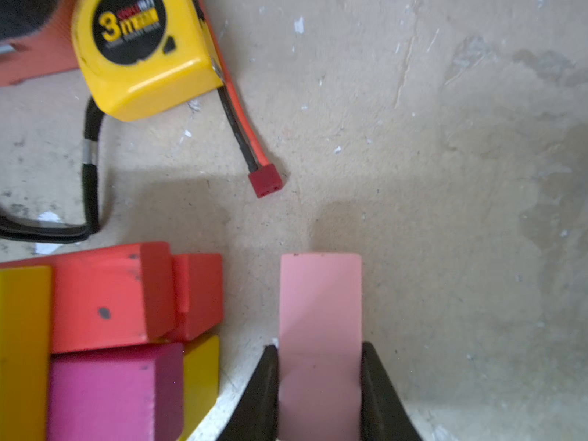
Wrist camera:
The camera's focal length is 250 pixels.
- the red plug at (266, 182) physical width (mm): 13
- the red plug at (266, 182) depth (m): 0.116
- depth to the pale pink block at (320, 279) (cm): 8.7
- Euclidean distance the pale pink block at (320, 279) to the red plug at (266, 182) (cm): 5.2
